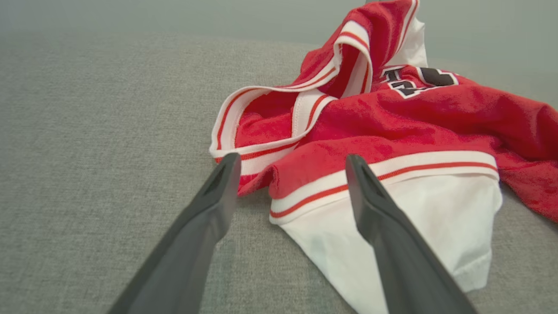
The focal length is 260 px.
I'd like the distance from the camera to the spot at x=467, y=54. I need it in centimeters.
68.1 cm

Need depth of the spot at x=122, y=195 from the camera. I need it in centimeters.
15.6 cm

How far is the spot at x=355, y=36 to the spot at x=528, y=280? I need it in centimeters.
18.2 cm

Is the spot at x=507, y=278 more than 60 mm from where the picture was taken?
Yes

